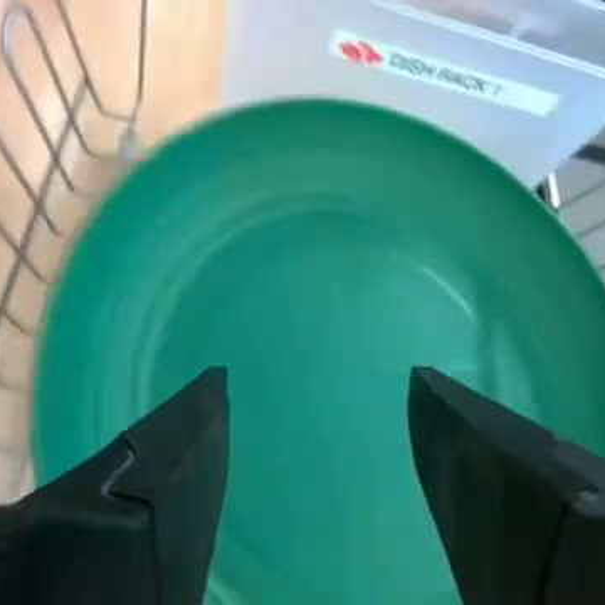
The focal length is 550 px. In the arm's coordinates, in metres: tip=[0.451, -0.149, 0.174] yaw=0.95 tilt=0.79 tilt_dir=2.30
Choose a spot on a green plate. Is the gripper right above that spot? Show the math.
Green plate: pixel (316, 252)
Going straight down, the gripper lands at: (228, 477)
Gap right in the picture ~ 0.022 m
Gap up in the picture ~ 0.082 m
Picture right, in the arm's axes = (cos(yaw), sin(yaw)) = (cos(0.95), sin(0.95)) = (0.582, 0.813)
Picture up, in the arm's axes = (-sin(yaw), cos(yaw)) = (-0.813, 0.582)
Move = gap right * picture right + gap up * picture up = 0.022 * (0.582, 0.813) + 0.082 * (-0.813, 0.582) = (-0.054, 0.066) m
Target = tip + move = (0.451, -0.149) + (-0.054, 0.066) = (0.397, -0.083) m
Length of the move = sqrt((-0.054)**2 + 0.066**2) = 0.085 m
Lined up (within 0.02 m)? 0.085 >= 0.02, so no
